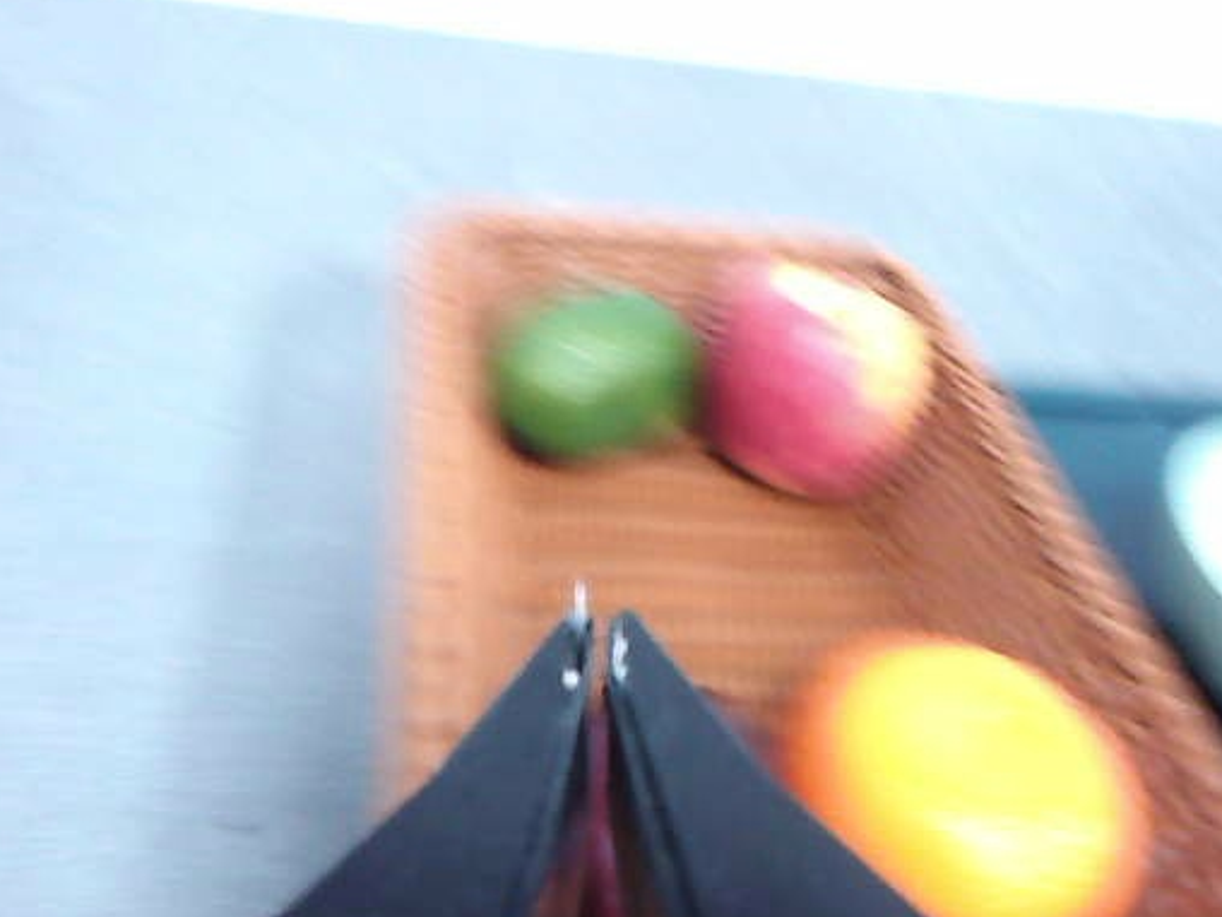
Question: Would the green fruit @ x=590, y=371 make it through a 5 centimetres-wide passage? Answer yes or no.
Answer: No.

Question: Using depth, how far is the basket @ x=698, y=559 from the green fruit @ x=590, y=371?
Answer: As the crow flies, the basket @ x=698, y=559 to the green fruit @ x=590, y=371 is 7.2 centimetres.

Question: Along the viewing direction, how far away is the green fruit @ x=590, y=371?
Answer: The green fruit @ x=590, y=371 lies at roughly 35.2 centimetres from the camera.

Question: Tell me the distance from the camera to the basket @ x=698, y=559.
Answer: Relative to the camera, the basket @ x=698, y=559 sits at a depth of 36.0 centimetres.

